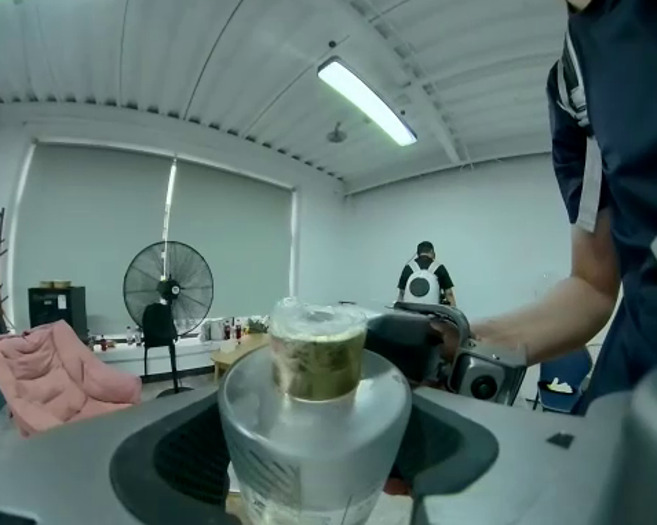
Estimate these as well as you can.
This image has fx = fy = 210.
Could you check if the point at (400, 244) is closer to the camera than 1.3 m?
Options: Yes | No

No

I want to know how far the point at (335, 204) is from the camera.
Options: 7.19 m | 13.96 m | 3.70 m

3.70 m

Is the separation between the point at (295, 126) and the camera under 1.4 m?
Options: No | Yes

No

